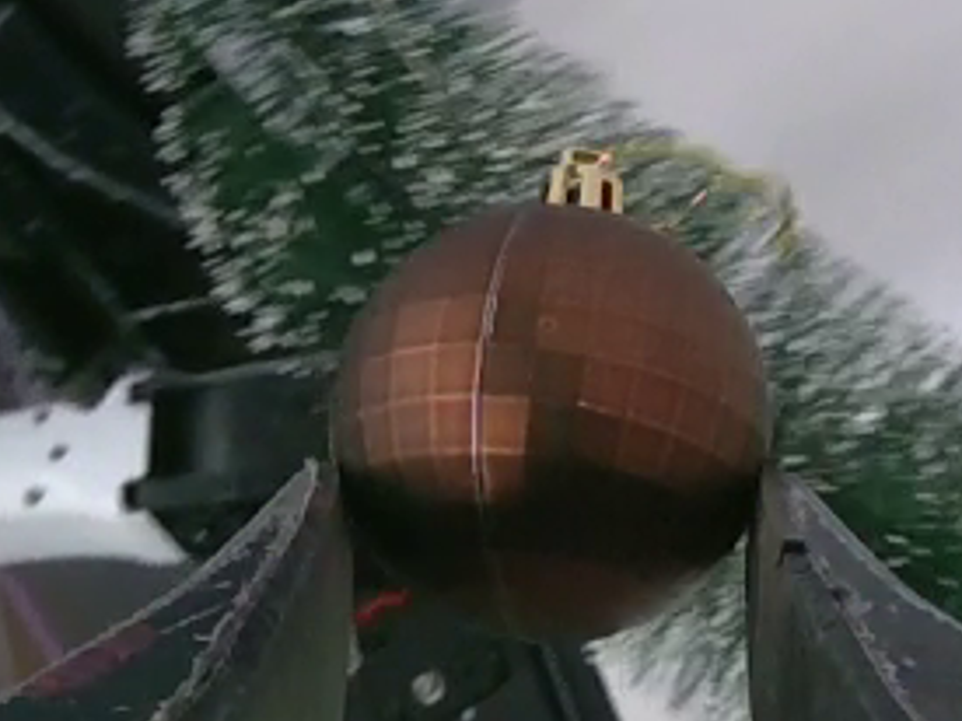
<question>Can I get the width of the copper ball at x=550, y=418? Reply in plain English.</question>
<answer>It's about 43 mm across.</answer>
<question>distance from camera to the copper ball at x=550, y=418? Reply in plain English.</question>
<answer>It's 130 mm away.</answer>
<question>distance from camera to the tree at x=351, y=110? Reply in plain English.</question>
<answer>Looks like 245 mm.</answer>
